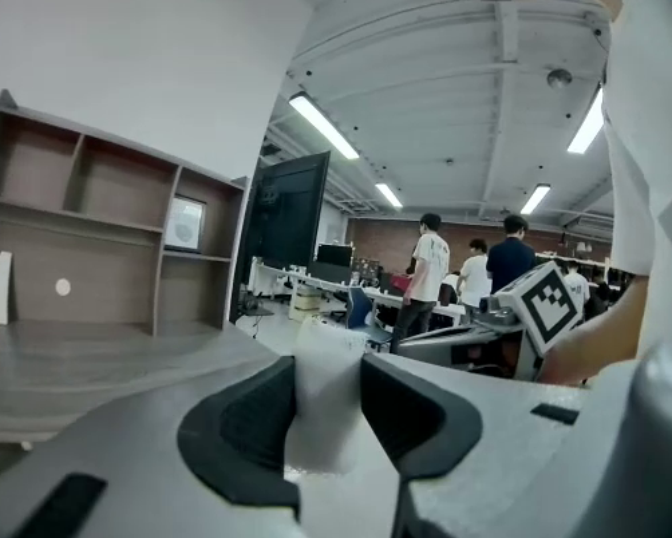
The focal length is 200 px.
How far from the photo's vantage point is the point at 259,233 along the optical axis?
134.3cm

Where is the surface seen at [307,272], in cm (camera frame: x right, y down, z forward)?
(-44.6, 5.4, 310.9)

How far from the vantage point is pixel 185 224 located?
612mm

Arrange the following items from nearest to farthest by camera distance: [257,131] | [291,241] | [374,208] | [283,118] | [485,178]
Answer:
1. [257,131]
2. [291,241]
3. [283,118]
4. [485,178]
5. [374,208]

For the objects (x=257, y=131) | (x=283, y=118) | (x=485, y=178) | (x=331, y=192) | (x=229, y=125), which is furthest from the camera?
(x=331, y=192)

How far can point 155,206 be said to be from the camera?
0.532 meters

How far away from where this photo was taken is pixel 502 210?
3.639 m

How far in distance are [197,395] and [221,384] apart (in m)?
0.068

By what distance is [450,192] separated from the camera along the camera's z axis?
3.768 m

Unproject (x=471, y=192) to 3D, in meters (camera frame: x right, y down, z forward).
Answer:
(2.751, -1.512, 3.500)

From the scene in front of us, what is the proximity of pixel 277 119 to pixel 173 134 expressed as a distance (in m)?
2.136

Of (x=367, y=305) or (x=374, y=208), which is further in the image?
(x=374, y=208)

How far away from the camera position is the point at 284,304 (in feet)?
13.538

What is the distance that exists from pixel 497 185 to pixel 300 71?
139.76 inches

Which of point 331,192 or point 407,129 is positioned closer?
point 407,129

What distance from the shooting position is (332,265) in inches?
112.60

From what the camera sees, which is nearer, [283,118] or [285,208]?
[285,208]

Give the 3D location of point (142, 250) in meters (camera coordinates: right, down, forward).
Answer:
(-0.659, -0.054, 0.521)

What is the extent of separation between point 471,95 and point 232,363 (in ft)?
9.064

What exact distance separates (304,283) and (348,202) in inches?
89.28

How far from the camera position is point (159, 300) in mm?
593

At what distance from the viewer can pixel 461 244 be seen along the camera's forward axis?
181.08 inches

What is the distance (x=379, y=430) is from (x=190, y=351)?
63.8 cm
